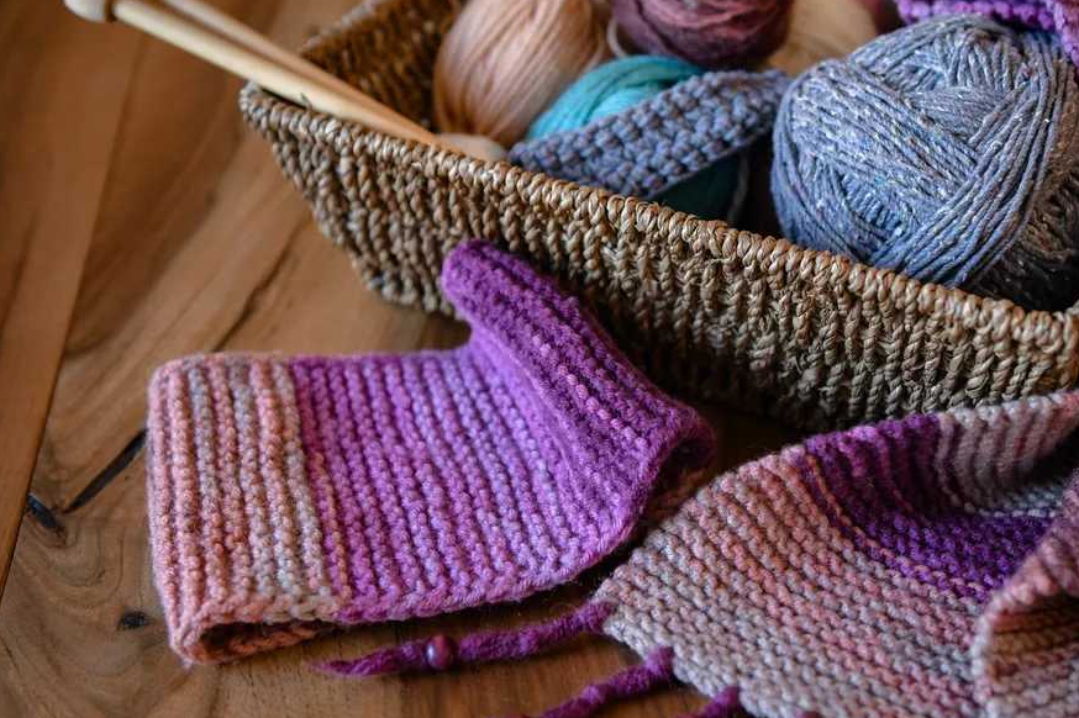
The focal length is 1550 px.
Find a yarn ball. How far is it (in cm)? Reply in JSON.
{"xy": [949, 160], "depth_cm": 50.1}
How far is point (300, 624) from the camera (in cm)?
49.3
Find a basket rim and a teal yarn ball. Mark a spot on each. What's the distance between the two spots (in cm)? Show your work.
Basket rim: pixel (752, 248), depth ≈ 49.6 cm
Teal yarn ball: pixel (626, 94), depth ≈ 57.1 cm
Gap across the image ≈ 7.6 cm
Depth gap = 57.1 - 49.6 = 7.5 cm
Total distance = sqrt(gap across the image^2 + depth gap^2) = sqrt(7.6^2 + 7.5^2) = 10.7 cm
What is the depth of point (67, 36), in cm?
72.1
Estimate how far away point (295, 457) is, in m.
0.526
